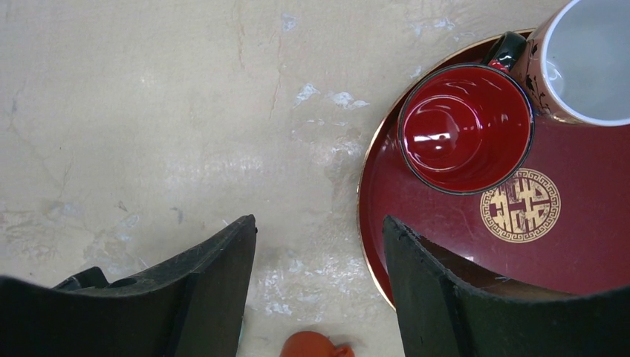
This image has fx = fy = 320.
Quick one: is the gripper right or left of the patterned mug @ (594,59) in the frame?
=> left
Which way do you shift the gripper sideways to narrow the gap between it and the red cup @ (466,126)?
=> right
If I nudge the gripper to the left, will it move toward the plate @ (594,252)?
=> No
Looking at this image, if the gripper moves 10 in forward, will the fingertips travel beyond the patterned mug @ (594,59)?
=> Yes
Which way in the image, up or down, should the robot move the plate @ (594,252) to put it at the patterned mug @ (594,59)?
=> up
